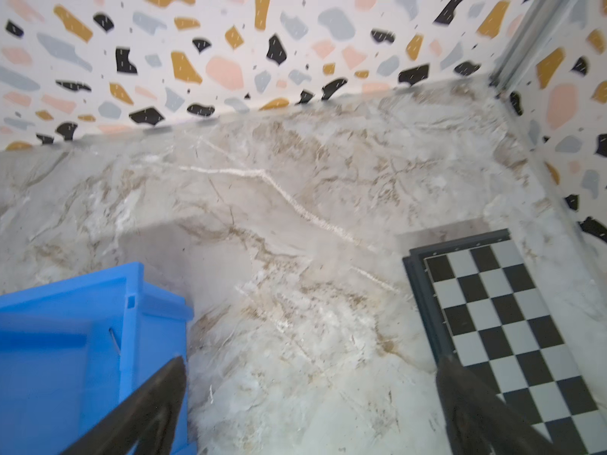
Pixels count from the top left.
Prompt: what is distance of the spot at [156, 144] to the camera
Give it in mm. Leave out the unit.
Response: 457

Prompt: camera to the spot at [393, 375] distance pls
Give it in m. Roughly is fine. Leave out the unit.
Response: 0.29

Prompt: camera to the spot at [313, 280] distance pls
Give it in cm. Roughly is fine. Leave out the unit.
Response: 34

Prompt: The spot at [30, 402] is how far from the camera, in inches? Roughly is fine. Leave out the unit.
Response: 10

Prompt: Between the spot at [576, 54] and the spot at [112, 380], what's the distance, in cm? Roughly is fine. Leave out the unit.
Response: 75

